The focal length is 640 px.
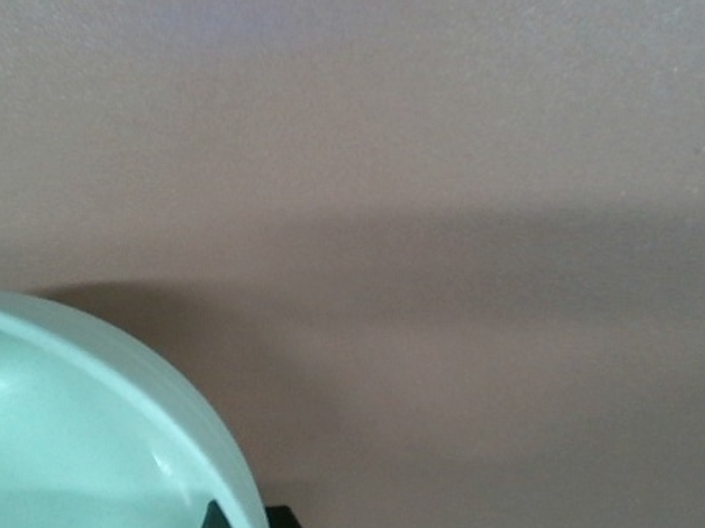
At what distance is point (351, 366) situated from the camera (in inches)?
6.75

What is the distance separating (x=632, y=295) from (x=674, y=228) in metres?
0.020

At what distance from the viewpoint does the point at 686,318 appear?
180mm

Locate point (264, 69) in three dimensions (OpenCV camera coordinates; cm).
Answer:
(-2.1, -4.6, 15.4)

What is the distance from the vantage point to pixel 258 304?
165 millimetres

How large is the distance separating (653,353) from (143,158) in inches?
5.78

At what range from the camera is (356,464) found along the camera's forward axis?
0.582ft

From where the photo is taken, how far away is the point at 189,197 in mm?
158

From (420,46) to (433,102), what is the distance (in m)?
0.013

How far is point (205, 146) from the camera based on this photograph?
0.156 meters

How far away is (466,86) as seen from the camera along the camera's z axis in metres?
0.161

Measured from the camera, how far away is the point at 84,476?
16.0 centimetres

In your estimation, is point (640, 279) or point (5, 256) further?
point (640, 279)

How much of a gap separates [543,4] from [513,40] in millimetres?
10

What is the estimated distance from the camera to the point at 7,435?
157mm

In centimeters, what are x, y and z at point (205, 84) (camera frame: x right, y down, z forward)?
(-3.5, -4.3, 15.3)

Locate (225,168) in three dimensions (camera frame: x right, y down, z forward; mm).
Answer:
(-32, -24, 157)

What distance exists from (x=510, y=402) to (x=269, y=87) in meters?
0.106

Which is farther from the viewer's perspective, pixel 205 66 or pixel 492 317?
pixel 492 317

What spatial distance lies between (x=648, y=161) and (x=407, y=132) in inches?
2.48
